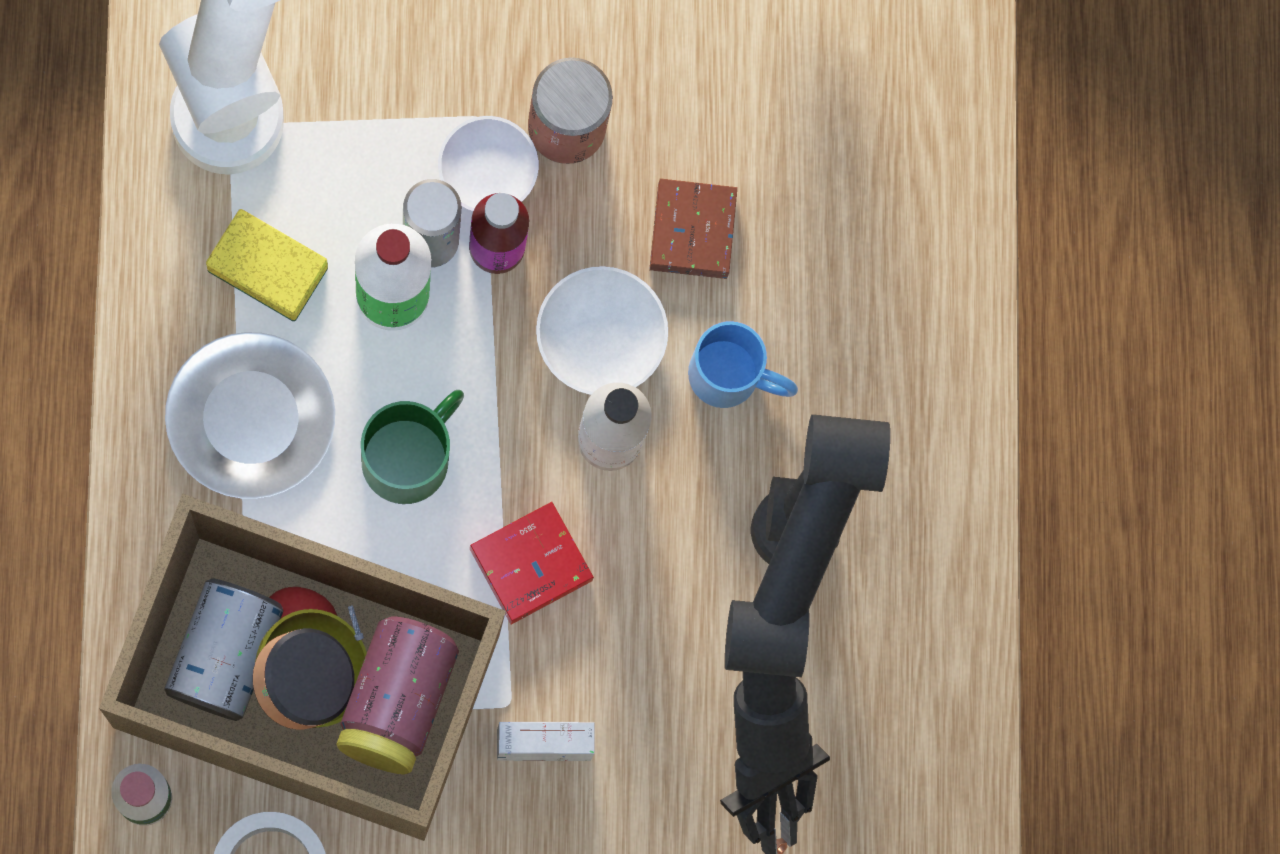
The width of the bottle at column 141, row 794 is 0.05 meters.
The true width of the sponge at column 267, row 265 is 0.07 meters.
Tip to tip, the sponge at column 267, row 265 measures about 0.10 meters.
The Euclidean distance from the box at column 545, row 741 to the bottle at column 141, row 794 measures 0.36 meters.
